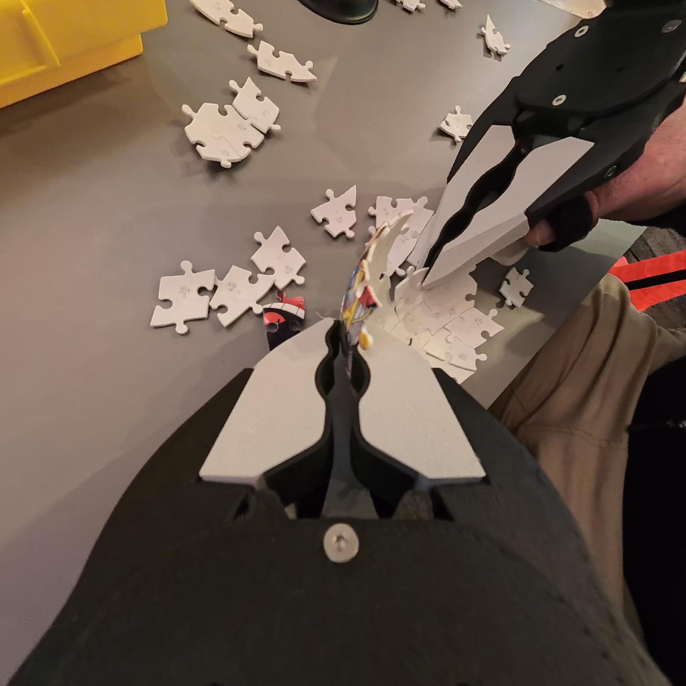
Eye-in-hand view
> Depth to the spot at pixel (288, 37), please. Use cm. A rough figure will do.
21cm
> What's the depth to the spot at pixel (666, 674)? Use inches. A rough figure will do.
8in
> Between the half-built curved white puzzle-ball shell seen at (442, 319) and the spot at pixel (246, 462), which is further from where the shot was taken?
the half-built curved white puzzle-ball shell seen at (442, 319)
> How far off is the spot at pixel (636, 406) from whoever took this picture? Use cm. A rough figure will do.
27cm
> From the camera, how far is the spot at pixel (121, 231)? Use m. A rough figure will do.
0.15m
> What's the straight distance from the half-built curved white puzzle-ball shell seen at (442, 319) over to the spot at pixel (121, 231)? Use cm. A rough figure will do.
20cm
